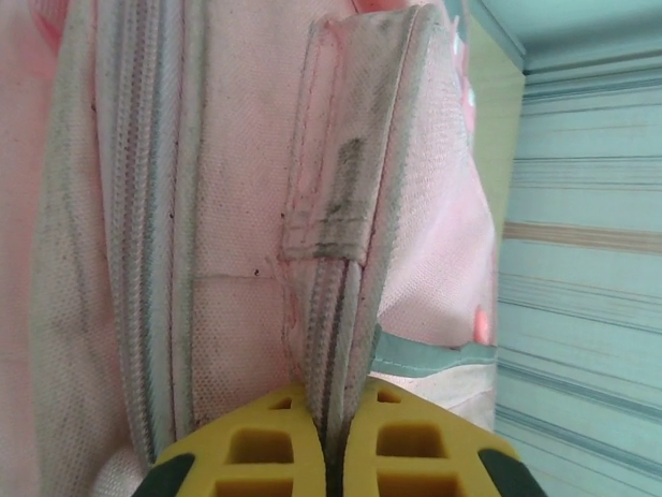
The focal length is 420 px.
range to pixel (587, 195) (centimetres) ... 62.0
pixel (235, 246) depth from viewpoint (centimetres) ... 9.0
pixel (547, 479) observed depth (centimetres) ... 62.4
